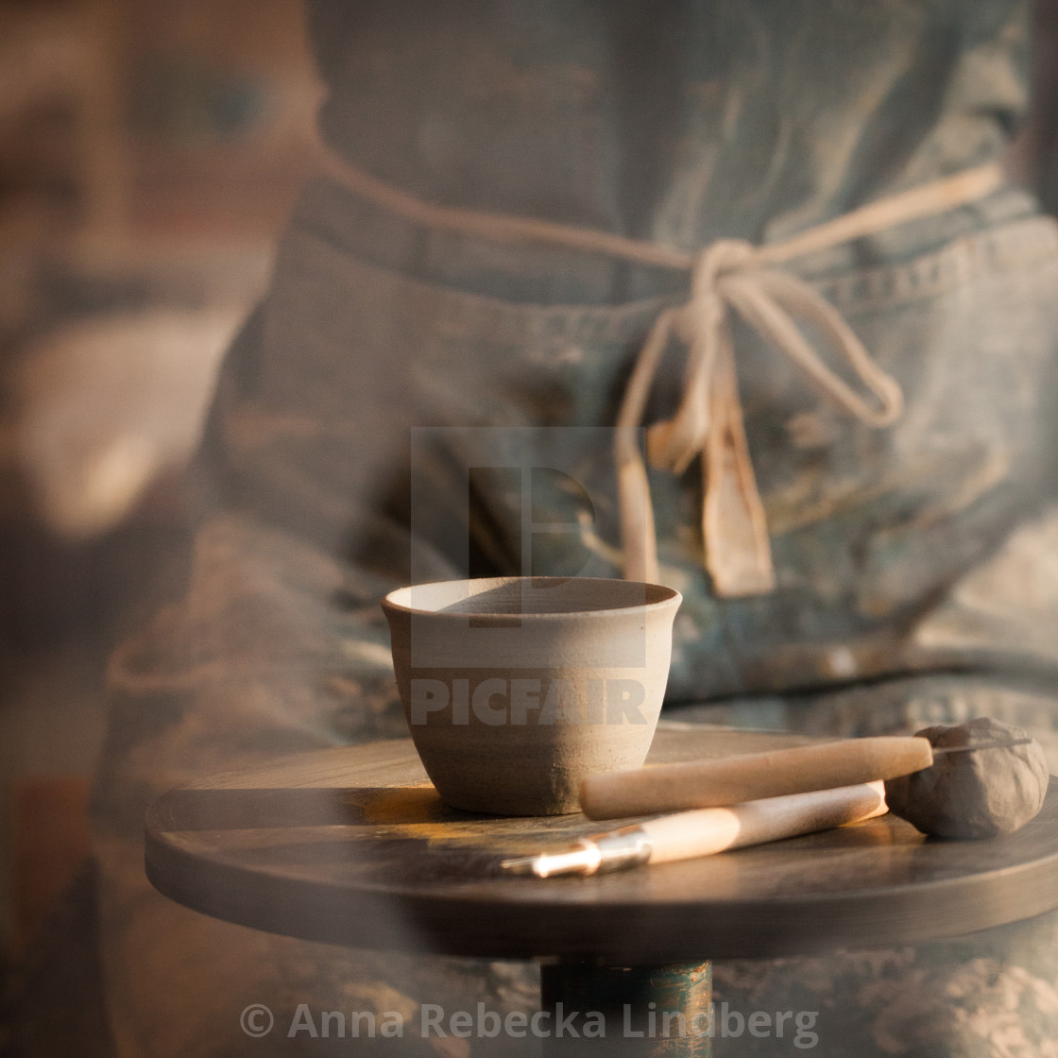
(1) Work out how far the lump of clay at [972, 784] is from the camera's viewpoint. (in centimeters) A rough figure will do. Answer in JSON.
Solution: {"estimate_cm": 51}
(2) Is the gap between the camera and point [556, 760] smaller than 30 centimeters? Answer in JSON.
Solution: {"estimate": false}
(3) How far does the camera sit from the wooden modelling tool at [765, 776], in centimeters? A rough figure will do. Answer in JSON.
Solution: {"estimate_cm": 51}
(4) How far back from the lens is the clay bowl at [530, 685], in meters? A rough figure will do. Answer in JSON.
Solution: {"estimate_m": 0.53}
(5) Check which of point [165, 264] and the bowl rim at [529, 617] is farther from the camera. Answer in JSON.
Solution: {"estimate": "point [165, 264]"}
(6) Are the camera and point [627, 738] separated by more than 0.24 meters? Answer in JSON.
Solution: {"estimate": true}
